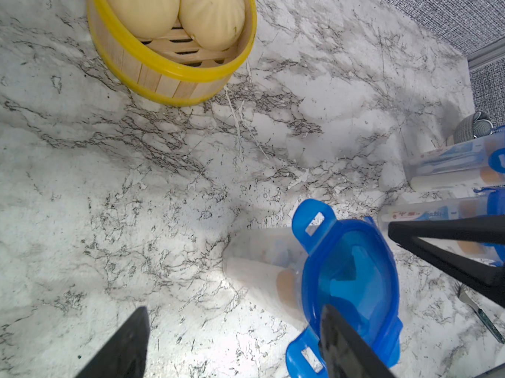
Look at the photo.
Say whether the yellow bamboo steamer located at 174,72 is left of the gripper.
yes

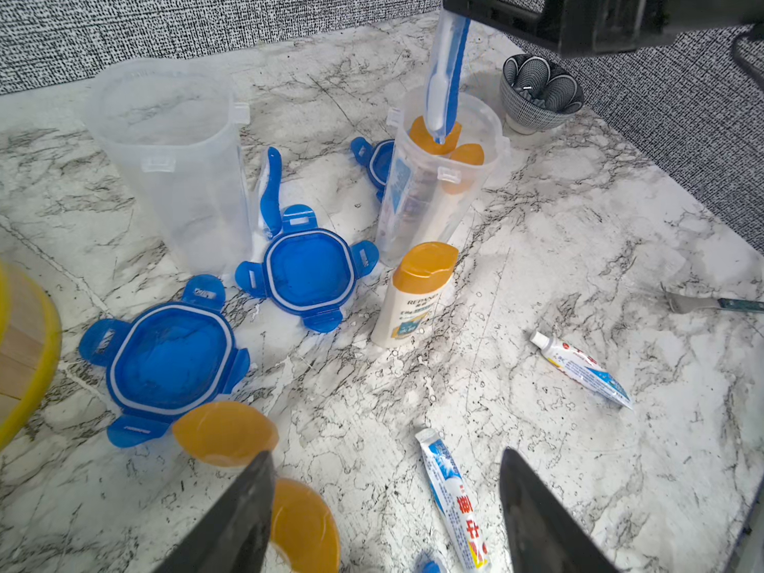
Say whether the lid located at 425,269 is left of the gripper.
no

